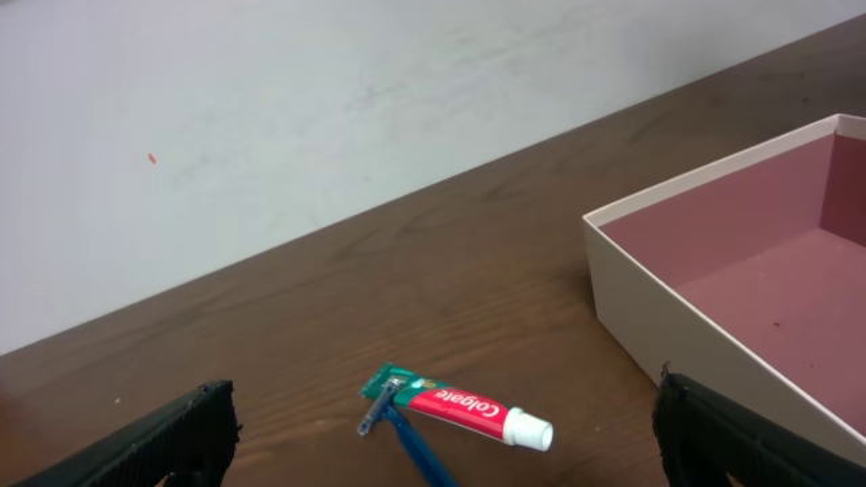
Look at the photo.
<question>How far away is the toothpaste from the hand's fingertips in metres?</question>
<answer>approximately 0.210 m</answer>
